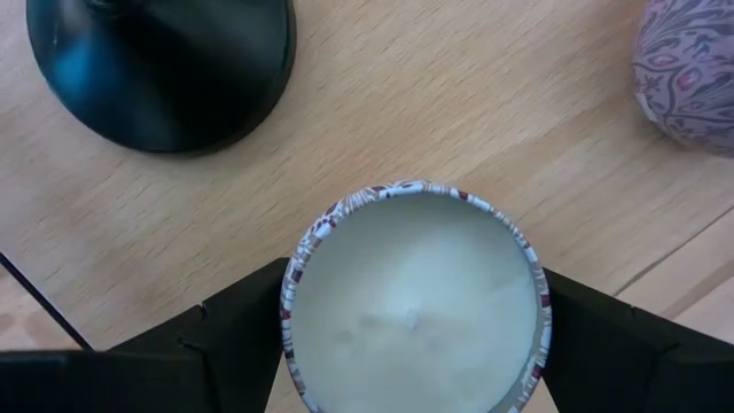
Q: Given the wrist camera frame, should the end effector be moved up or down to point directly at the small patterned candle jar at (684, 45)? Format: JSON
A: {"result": "up"}
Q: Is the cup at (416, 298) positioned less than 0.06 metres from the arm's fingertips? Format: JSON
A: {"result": true}
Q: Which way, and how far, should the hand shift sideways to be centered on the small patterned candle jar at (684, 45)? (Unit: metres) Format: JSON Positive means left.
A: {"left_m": -0.069}
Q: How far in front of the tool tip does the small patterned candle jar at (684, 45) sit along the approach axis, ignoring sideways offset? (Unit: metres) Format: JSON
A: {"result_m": 0.005}
